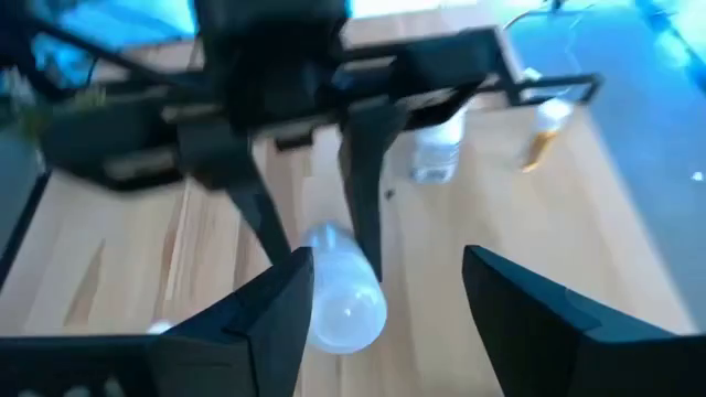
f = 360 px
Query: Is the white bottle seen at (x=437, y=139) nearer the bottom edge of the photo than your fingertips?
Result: No.
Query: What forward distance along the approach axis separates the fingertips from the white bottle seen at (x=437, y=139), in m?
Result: 0.172m.
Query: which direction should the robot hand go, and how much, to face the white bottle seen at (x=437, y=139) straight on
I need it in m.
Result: Right: 0.046m, up: 0.004m.
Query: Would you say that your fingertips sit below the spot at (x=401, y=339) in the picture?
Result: No.
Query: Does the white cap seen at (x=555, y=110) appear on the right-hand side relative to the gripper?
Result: Yes.
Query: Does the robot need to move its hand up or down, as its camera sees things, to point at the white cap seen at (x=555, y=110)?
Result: Up.
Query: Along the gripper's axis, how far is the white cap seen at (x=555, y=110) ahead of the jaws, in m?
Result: 0.170m.
